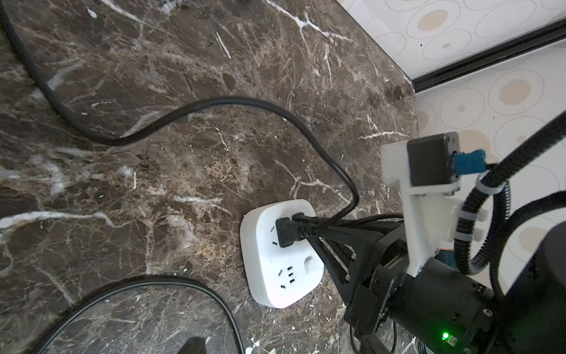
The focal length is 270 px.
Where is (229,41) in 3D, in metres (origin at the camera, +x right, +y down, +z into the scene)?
(-0.058, -0.136, 0.302)

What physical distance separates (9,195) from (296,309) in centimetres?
27.6

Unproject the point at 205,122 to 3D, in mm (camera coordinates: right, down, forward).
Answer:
(-75, -48, 264)

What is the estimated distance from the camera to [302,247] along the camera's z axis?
29.1cm

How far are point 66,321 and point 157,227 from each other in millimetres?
78

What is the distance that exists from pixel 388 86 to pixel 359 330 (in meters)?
0.557

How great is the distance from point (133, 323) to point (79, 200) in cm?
9.1

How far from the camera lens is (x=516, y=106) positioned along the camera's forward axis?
0.674m

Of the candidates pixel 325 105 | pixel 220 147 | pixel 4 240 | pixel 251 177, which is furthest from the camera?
pixel 325 105

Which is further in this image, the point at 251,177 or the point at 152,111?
the point at 251,177

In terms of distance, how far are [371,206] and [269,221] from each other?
28.5 cm

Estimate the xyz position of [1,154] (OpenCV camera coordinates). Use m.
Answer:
(-0.166, -0.012, 0.158)

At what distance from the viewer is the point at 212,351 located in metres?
0.228

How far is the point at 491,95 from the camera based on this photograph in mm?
713

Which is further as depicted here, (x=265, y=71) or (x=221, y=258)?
(x=265, y=71)

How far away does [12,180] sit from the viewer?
0.159m

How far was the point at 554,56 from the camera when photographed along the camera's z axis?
64.1 centimetres

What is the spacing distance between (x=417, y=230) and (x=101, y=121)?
0.783ft

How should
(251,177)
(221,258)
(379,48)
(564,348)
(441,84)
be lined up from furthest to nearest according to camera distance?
1. (441,84)
2. (379,48)
3. (251,177)
4. (221,258)
5. (564,348)

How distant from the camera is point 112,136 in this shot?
7.96 inches

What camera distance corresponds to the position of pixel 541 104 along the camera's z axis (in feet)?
2.110

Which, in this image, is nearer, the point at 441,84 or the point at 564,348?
the point at 564,348

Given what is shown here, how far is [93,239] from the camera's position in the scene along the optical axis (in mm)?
181
